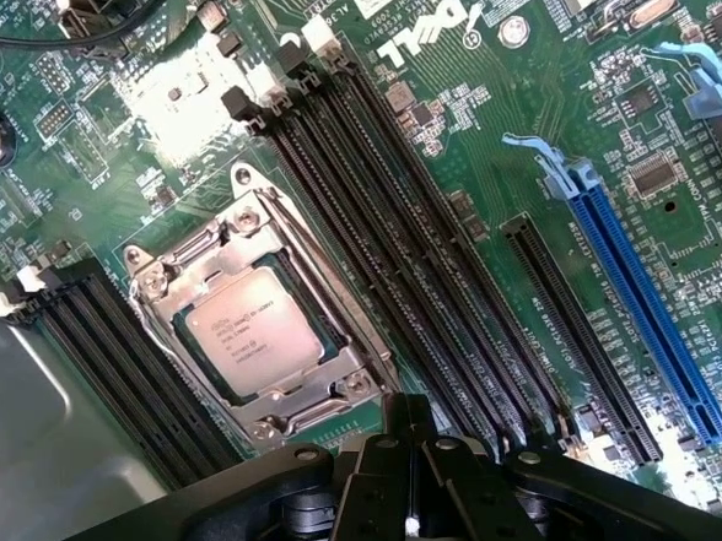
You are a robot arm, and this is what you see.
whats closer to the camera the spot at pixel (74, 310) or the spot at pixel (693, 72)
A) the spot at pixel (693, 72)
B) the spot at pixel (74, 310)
A)
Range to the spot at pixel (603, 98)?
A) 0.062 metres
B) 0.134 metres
B)
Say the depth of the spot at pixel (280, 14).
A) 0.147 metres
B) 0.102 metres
A)
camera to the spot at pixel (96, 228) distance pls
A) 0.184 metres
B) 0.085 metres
A)
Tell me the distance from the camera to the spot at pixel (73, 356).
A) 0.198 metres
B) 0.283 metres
A)
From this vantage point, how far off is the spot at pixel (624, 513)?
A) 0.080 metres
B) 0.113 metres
A)
